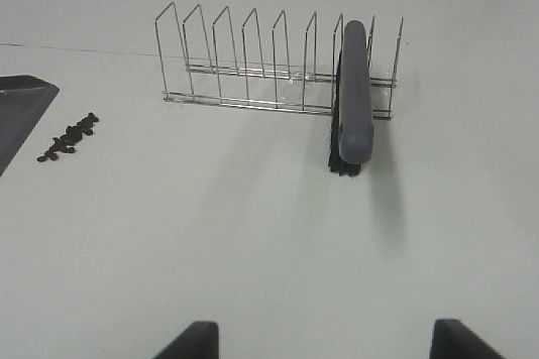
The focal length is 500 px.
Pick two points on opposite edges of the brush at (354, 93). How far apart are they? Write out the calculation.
Real span ~ 17.7 cm
Opposite edges: (348, 174), (360, 24)
Apparent span = sqrt((360 - 348)**2 + (174 - 24)**2) = 150 px
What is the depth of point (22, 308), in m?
0.426
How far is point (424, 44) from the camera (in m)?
0.781
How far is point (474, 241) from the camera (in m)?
0.489
